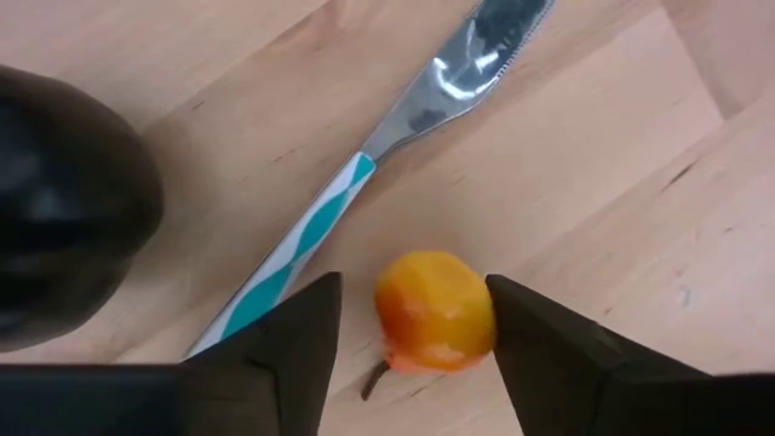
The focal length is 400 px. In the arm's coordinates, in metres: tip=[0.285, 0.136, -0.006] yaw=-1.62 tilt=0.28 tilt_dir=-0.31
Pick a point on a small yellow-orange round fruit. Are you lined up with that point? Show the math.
Small yellow-orange round fruit: at (435, 310)
Going straight down, the gripper lands at: (424, 288)
Offset right in the image ~ -0.001 m
Offset up in the image ~ 0.000 m
Image right, in the arm's axes = (cos(yaw), sin(yaw)) = (cos(-1.62), sin(-1.62)) = (-0.049, -0.999)
Image up, in the arm's axes = (-sin(yaw), cos(yaw)) = (0.999, -0.049)
Move = offset right * image right + offset up * image up = -0.001 * (-0.049, -0.999) + 0.000 * (0.999, -0.049) = (0.000, 0.001) m
New position = tip + move = (0.285, 0.136) + (0.000, 0.001) = (0.285, 0.137) m
Length of the move = sqrt(0.000**2 + 0.001**2) = 0.001 m
Lined up (within 0.02 m)? 0.001 < 0.02, so yes
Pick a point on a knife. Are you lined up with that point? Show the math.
Knife: at (365, 171)
Going straight down, the gripper lands at: (424, 288)
Offset right in the image ~ -0.017 m
Offset up in the image ~ 0.031 m
Image right, in the arm's axes = (cos(yaw), sin(yaw)) = (cos(-1.62), sin(-1.62)) = (-0.049, -0.999)
Image up, in the arm's axes = (-sin(yaw), cos(yaw)) = (0.999, -0.049)
Move = offset right * image right + offset up * image up = -0.017 * (-0.049, -0.999) + 0.031 * (0.999, -0.049) = (0.032, 0.015) m
New position = tip + move = (0.285, 0.136) + (0.032, 0.015) = (0.317, 0.151) m
Length of the move = sqrt(0.032**2 + 0.015**2) = 0.035 m
Lined up (within 0.02 m)? 0.035 >= 0.02, so no
